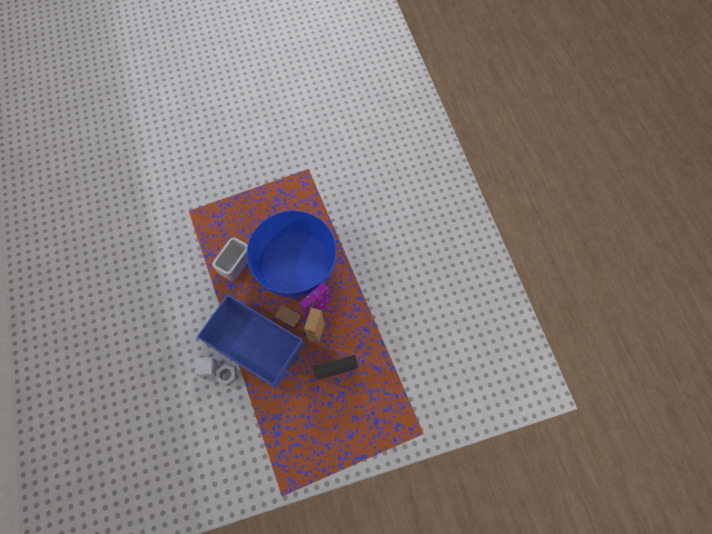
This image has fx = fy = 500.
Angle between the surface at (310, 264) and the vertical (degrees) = 90°
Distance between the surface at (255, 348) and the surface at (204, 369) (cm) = 11.4 cm
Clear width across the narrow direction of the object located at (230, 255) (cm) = 3.9 cm
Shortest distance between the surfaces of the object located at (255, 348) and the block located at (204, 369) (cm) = 1.7 cm
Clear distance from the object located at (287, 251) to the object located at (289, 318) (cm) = 2.1 cm
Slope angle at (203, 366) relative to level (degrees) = 0°
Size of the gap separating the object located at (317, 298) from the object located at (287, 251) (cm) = 1.2 cm
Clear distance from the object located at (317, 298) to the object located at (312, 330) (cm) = 0.7 cm
